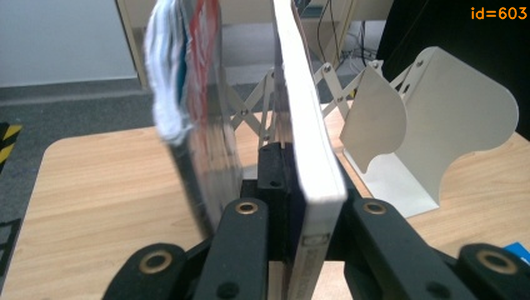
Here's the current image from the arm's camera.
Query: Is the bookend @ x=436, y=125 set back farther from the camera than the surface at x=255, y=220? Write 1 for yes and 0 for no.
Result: 1
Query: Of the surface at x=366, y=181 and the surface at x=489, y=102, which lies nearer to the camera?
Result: surface at x=489, y=102
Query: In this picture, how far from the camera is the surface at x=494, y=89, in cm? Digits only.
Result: 29.0
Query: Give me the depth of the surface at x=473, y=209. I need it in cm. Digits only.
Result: 38.6
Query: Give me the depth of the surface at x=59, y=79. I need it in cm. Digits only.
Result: 136.9
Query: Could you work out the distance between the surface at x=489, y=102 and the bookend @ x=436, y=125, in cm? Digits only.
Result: 7.1
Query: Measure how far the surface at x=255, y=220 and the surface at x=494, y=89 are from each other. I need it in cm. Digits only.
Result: 34.5
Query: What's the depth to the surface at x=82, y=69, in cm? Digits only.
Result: 136.5
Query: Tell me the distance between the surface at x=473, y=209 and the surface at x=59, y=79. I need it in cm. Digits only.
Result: 172.7
